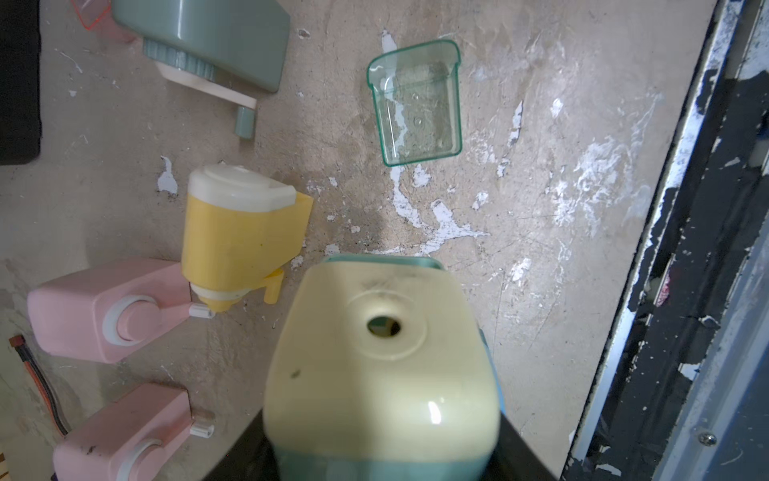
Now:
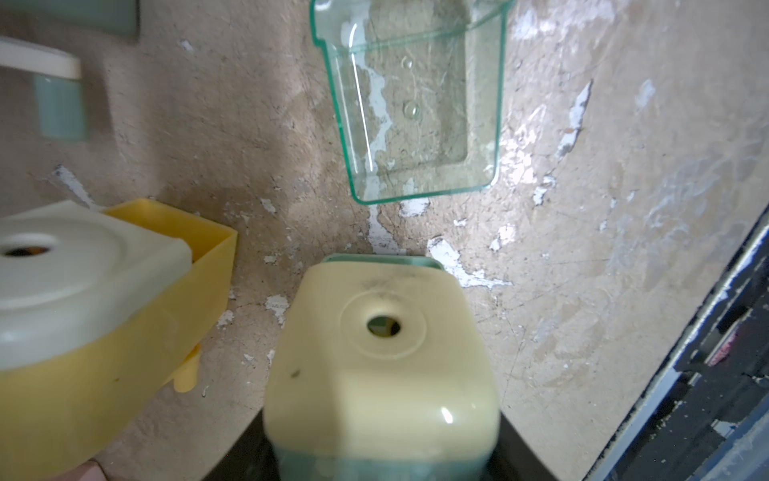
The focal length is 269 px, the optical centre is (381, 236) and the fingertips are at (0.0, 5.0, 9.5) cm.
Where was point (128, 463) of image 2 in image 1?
[209, 393]
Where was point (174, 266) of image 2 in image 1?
[289, 197]
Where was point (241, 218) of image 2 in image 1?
[316, 190]
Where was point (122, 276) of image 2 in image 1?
[273, 190]
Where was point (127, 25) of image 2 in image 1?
[276, 85]
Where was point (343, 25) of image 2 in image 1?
[382, 79]
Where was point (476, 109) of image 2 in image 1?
[455, 119]
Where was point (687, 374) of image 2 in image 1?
[641, 315]
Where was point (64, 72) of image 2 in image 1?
[251, 105]
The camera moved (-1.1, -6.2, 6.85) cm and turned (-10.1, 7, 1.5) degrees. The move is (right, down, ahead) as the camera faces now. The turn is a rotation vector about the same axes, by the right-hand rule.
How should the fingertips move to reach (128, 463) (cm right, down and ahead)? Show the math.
In image 1: (209, 393)
Lens distortion: small
With the camera's turn undone = (209, 393) rotated by (10.1, -7, -1.5) degrees = (180, 350)
Disparity in y = 350 - 463 = -113 px
Pixels from centre = 350 - 236 = 114 px
Depth = (focal length · move down - pixels from centre · move ahead) / disparity = (269 · (-6.2) - 114 · 6.85) / (-113) = (-1667.8 - 780.9) / (-113) = -2448.7 / (-113) = 21.7 cm
Right of the camera ≈ -20.5 cm
Down from the camera ≈ 17.2 cm
From the fingertips = (right, down, depth) - fingertips = (-20.5, 17.2, 21.7) - (0.0, 5.0, 9.5) = (-20.5, 12.2, 12.2) cm
Between the fingers? no
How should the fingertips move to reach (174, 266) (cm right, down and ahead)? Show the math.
In image 1: (289, 197)
Lens distortion: small
With the camera's turn undone = (289, 197) rotated by (10.1, -7, -1.5) degrees = (244, 146)
Disparity in y = 146 - 266 = -120 px
Pixels from centre = 146 - 236 = -90 px
Depth = (focal length · move down - pixels from centre · move ahead) / disparity = (269 · (-6.2) - (-90) · 6.85) / (-120) = (-1667.8 - (-616.5)) / (-120) = -1051.3 / (-120) = 8.8 cm
Right of the camera = (x - centre x) · depth / focal length = (174 - 381) · 8.8 / 269 = -6.8 cm
Down from the camera = (y - centre y) · depth / focal length = (266 - 236) · 8.8 / 269 = 1.0 cm
From the fingertips = (right, down, depth) - fingertips = (-6.8, 1.0, 8.8) - (0.0, 5.0, 9.5) = (-6.8, -4.0, -0.7) cm
Between the fingers? no
